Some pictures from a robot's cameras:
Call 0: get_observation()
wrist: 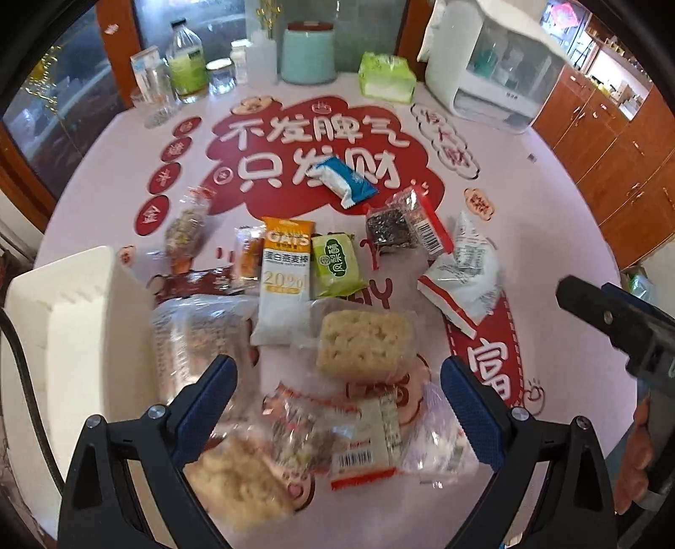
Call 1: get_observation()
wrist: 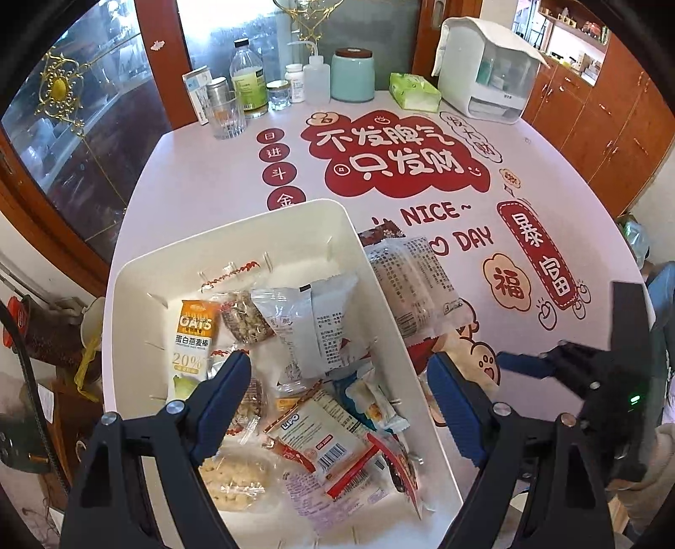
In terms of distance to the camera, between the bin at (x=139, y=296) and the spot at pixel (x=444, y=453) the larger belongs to the bin at (x=139, y=296).
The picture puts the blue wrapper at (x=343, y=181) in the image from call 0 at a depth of 264 millimeters.
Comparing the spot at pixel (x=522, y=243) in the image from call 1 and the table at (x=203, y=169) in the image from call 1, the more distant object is the table at (x=203, y=169) in the image from call 1.
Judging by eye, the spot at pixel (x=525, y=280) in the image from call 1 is 299 millimeters from the camera.
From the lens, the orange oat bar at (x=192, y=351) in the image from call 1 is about 232 millimeters away.
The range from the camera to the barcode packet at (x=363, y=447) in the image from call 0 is 180 millimeters.
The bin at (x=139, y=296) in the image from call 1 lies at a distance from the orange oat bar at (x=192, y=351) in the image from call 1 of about 89 millimeters.
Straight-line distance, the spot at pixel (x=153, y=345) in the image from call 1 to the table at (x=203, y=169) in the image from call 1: 328 millimeters.
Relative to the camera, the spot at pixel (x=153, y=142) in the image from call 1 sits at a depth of 529 millimeters.
